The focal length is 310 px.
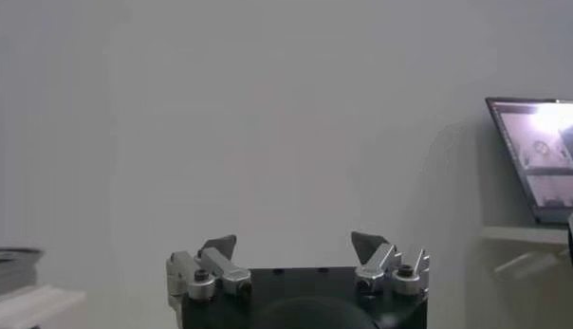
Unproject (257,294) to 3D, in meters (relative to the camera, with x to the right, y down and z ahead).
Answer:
(-0.014, 0.064, 0.151)

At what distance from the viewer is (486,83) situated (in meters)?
0.680

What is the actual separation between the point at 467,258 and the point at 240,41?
615 mm

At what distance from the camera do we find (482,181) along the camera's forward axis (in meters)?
0.642

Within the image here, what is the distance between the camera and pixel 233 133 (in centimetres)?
57.7

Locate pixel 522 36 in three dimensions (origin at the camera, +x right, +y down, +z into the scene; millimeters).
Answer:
(537, -291, 712)

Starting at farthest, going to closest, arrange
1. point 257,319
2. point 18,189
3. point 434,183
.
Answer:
point 434,183 > point 18,189 > point 257,319

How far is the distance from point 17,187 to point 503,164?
0.915 meters

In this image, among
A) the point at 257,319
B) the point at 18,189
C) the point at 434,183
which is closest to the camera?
the point at 257,319

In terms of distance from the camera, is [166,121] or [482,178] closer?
[166,121]

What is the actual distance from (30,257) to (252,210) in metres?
0.346

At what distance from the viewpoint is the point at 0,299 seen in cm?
20.6

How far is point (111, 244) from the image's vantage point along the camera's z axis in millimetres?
520

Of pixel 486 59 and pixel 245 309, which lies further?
pixel 486 59

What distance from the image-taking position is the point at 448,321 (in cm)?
58.6

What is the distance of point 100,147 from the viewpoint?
0.537m

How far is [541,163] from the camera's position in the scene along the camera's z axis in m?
0.584

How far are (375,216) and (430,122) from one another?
230 millimetres

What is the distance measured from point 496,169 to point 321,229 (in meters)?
0.402

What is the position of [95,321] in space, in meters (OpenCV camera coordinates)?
(-0.313, 0.257, 0.499)

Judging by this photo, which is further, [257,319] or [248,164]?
[248,164]

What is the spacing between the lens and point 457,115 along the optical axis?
2.156ft

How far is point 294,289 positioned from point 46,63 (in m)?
0.612
